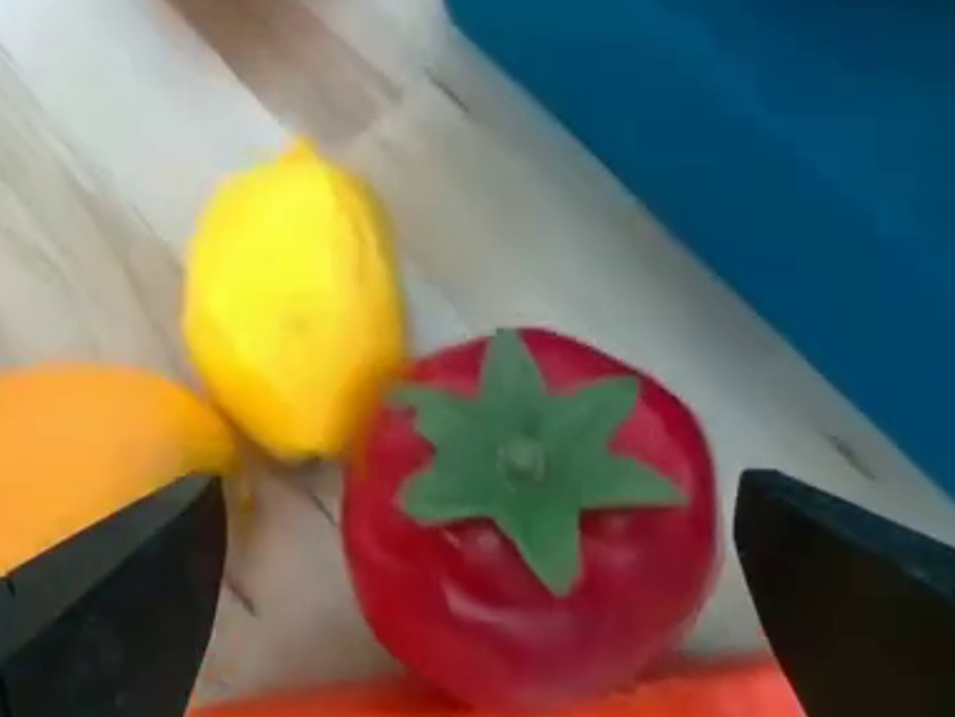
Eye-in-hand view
**Would cropping away the left half of this picture keep the lemon in view?**
No.

**Wedging a spacer between the lemon and the red tomato at pixel <527, 512>, should it be placed just right or left of the red tomato at pixel <527, 512> in the image?**
Left.

